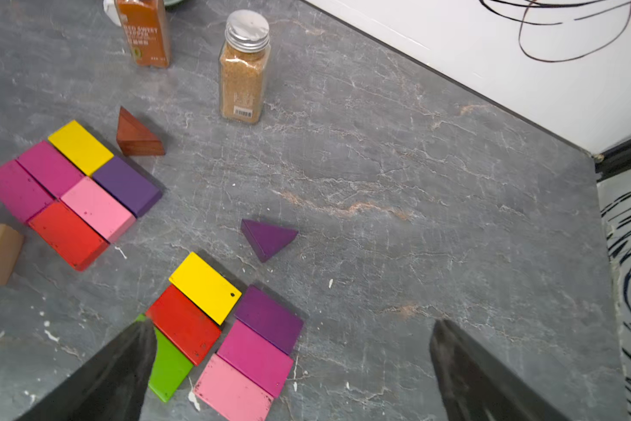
### What's the camera's distance to the pink brick @ (84,198) (inches)? Round it.
11 inches.

### how long the yellow brick @ (73,141) in real life
Answer in inches. Round it.
2 inches.

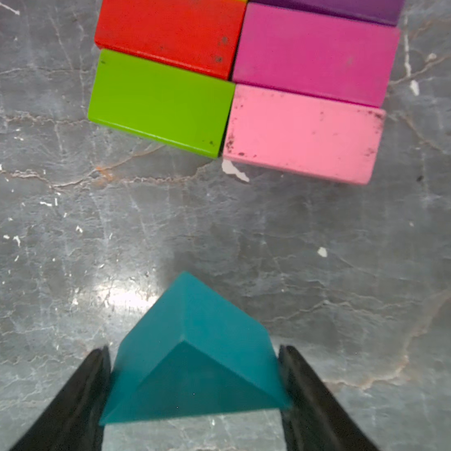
### What's the camera's distance to the pink brick @ (289,131) (inches)? Round it.
4 inches.

### how long the green brick @ (164,103) in real life
Answer in inches. Round it.
2 inches.

